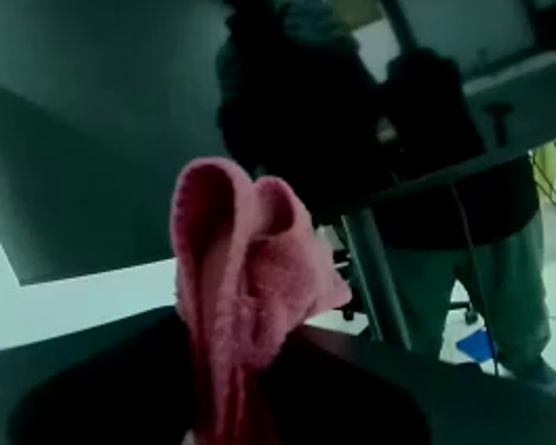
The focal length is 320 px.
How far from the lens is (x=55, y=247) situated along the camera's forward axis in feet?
1.593

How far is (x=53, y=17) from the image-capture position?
31.5 cm

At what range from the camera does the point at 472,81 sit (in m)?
0.263

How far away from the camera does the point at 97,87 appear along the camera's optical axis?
1.133ft

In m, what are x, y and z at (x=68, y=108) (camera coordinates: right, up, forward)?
(-0.295, 0.152, 0.368)

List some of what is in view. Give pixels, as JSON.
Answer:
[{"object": "cloth", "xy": [234, 311]}]

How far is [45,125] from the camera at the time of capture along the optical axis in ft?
1.280

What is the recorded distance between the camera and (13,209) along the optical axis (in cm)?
48.4

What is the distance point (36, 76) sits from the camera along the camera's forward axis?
14.15 inches

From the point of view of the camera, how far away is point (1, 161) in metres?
0.448
